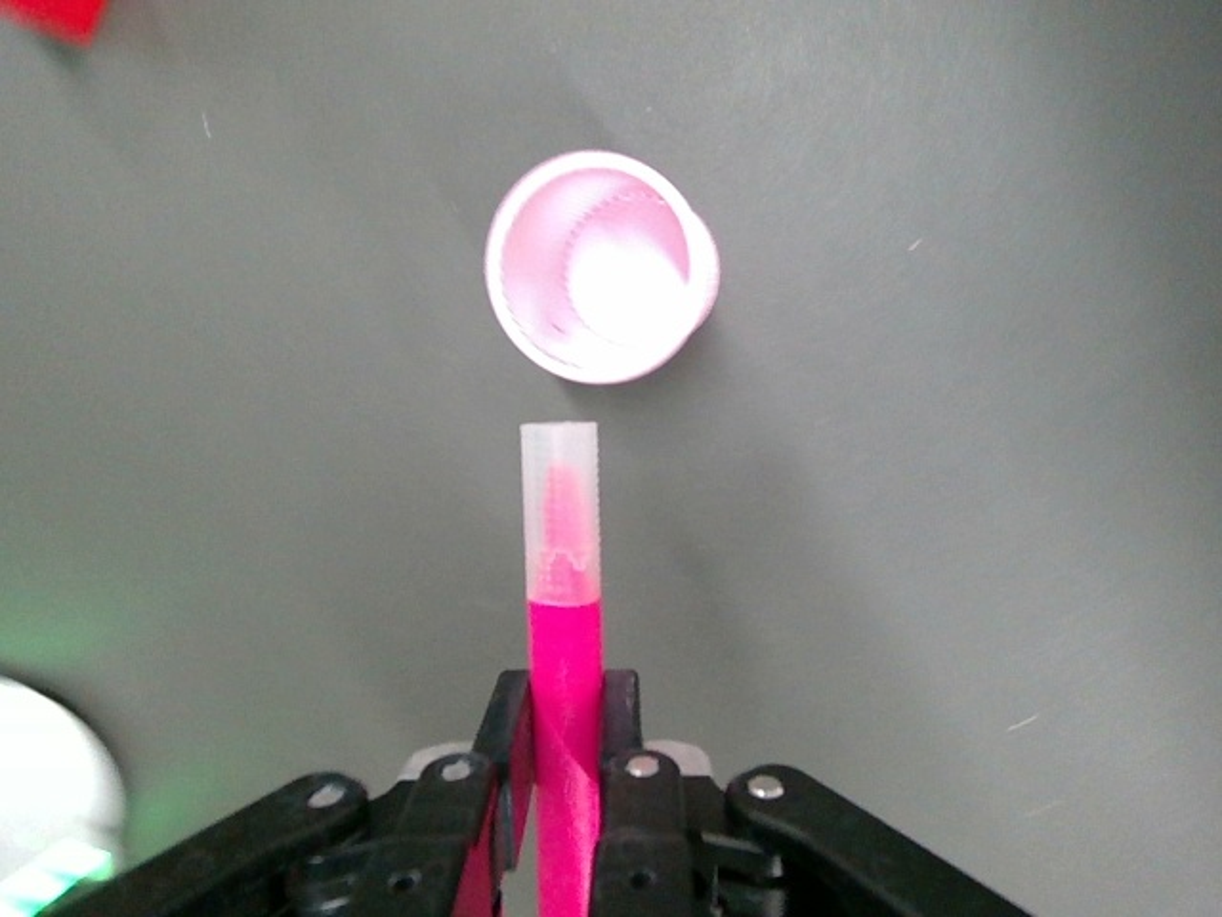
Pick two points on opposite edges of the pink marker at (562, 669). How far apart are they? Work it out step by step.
True size: about 1.4 cm
Opposite edges: (531, 670), (602, 669)
Size in pixels = sqrt((602 - 531)^2 + (670 - 669)^2) = 71 px
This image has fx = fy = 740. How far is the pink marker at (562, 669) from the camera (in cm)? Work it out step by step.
Distance = focal length * true size / size in pixels = 740 * 1.4 / 71 = 14.6 cm
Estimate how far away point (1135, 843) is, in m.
0.407
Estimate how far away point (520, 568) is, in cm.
44.9
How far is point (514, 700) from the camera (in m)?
0.147
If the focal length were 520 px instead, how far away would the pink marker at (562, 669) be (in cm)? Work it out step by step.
Distance = focal length * true size / size in pixels = 520 * 1.4 / 71 = 10.3 cm
